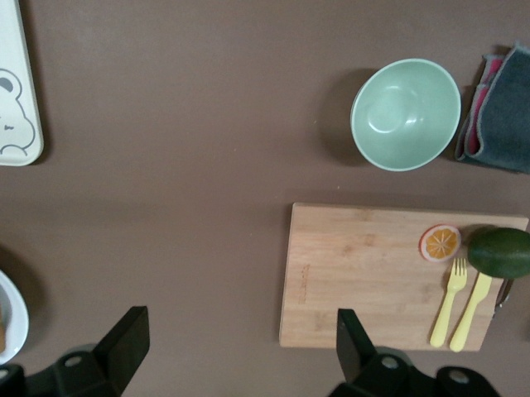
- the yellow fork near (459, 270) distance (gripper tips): 16.0 in
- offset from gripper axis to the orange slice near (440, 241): right 10.0 in, down 1.2 in
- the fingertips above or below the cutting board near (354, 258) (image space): below
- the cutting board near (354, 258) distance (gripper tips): 12.5 in
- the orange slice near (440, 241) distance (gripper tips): 14.7 in
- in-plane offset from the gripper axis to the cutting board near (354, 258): right 5.3 in, down 2.2 in
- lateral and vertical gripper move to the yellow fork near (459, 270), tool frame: right 11.3 in, down 2.9 in
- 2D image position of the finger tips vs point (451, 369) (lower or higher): higher
